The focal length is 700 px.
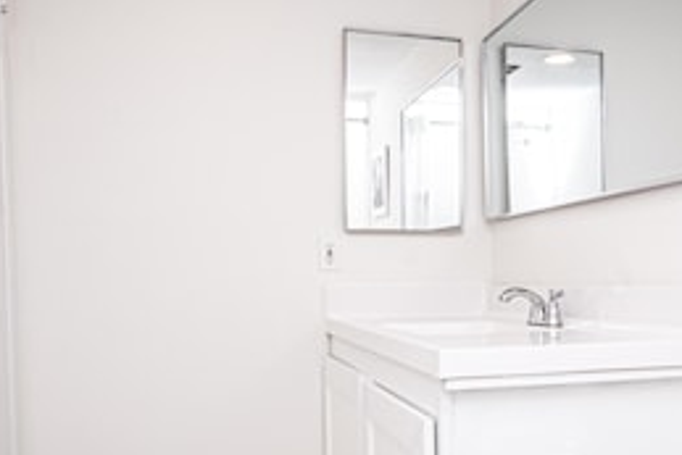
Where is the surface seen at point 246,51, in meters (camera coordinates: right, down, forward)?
(-0.28, -0.54, 2.35)

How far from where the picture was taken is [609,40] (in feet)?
5.62

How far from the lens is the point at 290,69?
93.4 inches

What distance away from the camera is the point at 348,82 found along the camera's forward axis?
7.81 ft

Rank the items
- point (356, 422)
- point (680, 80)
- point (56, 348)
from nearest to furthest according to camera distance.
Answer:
1. point (680, 80)
2. point (356, 422)
3. point (56, 348)

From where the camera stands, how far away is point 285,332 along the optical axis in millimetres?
2294

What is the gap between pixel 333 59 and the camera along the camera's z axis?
2399 millimetres

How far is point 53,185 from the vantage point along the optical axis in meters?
2.22

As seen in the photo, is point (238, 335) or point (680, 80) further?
point (238, 335)

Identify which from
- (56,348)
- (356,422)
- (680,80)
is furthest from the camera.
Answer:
(56,348)

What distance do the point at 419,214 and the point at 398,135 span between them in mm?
273

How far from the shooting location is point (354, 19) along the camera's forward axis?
242cm

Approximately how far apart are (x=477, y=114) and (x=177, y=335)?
1.24 m

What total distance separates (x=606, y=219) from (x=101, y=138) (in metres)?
1.49

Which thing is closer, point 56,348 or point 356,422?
point 356,422

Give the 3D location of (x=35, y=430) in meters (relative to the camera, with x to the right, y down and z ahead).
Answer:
(-0.88, 0.61, 2.15)

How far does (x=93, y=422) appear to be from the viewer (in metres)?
2.17

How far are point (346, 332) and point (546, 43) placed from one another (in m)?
1.01

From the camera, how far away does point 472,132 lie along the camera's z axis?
2.47 metres

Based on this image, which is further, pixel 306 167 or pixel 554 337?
pixel 306 167

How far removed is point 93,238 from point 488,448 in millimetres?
1472

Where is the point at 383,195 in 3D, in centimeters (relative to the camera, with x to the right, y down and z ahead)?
(16, -10, 237)

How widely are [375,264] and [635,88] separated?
3.47ft
